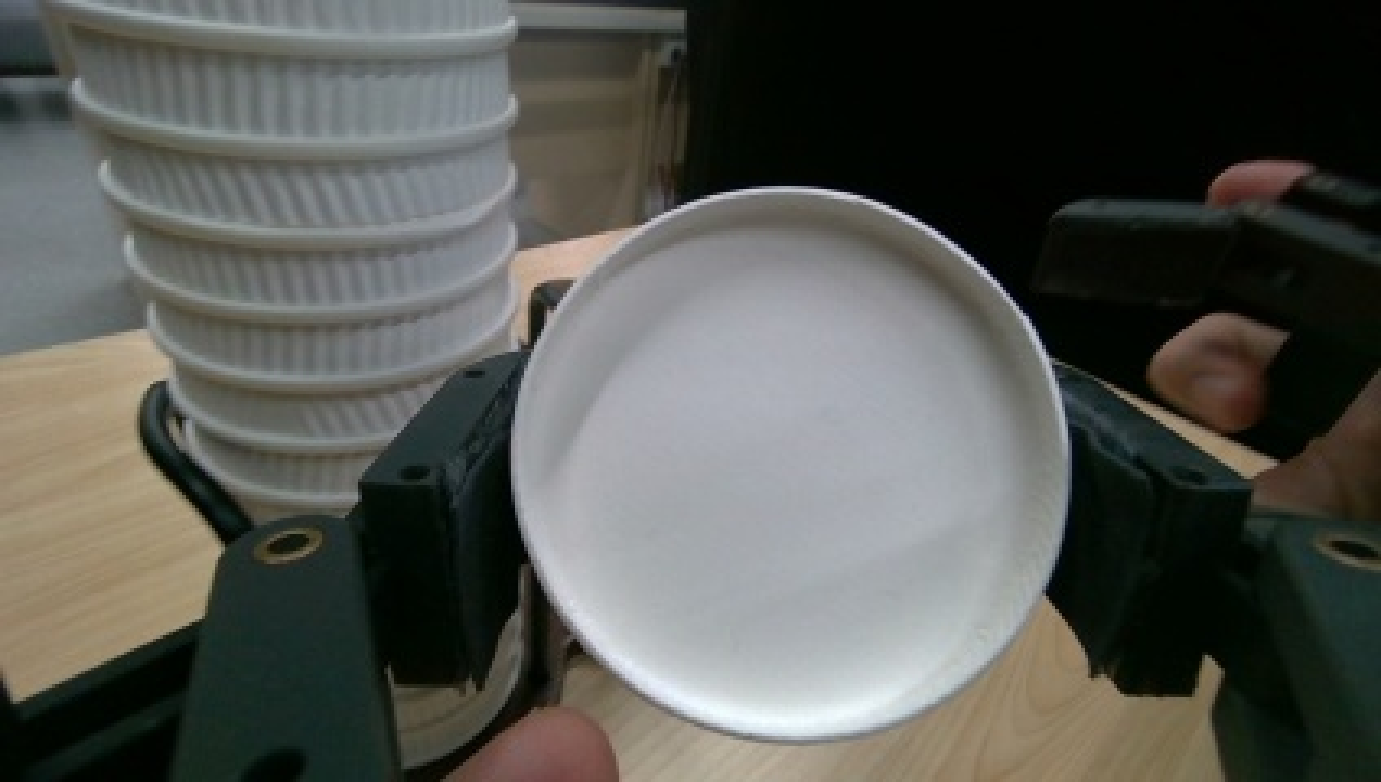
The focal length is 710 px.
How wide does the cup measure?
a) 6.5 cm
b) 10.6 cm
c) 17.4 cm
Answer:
a) 6.5 cm
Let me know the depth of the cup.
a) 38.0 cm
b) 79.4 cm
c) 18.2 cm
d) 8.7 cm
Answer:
d) 8.7 cm
